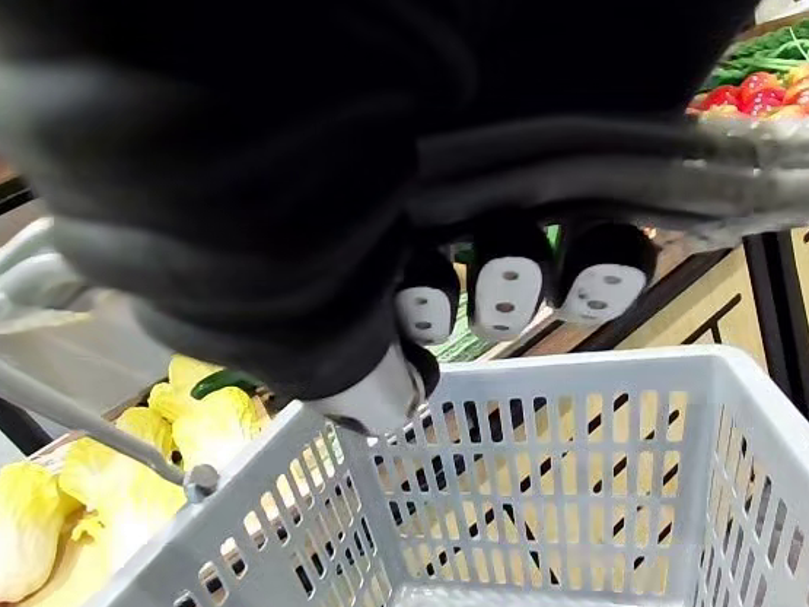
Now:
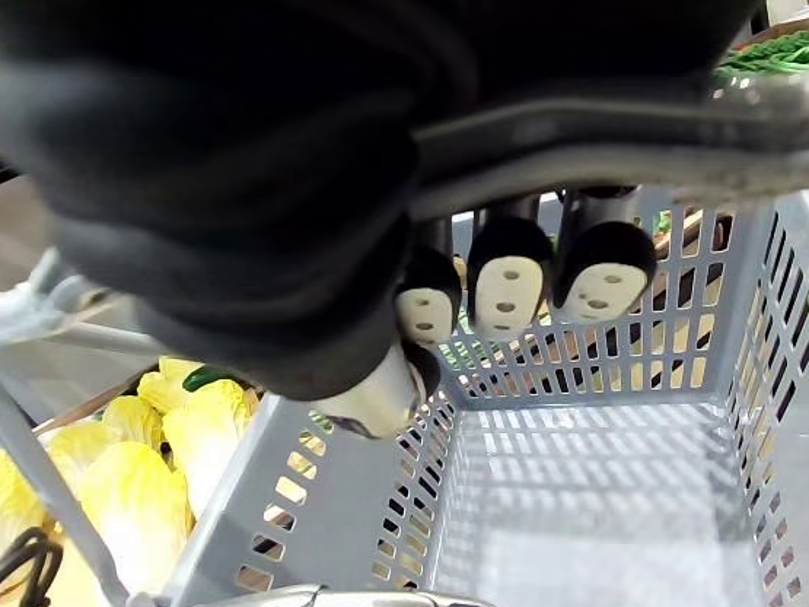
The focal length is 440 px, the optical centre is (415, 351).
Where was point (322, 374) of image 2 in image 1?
on the gripper
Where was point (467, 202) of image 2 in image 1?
on the gripper
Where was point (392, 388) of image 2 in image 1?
on the gripper
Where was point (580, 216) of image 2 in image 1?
on the gripper
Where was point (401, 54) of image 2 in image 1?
on the gripper
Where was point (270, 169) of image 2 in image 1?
on the gripper
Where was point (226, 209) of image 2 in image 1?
on the gripper
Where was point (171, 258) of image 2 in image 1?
on the gripper
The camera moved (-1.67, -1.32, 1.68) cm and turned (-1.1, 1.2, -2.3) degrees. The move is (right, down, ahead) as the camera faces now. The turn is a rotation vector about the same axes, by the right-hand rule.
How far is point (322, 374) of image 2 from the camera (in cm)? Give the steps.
Same point in image 1: it moves with the camera, so can't triangulate
Estimated depth ≈ 7.6 cm
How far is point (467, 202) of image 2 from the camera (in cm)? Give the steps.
Same point in image 1: it moves with the camera, so can't triangulate
Estimated depth ≈ 7.0 cm
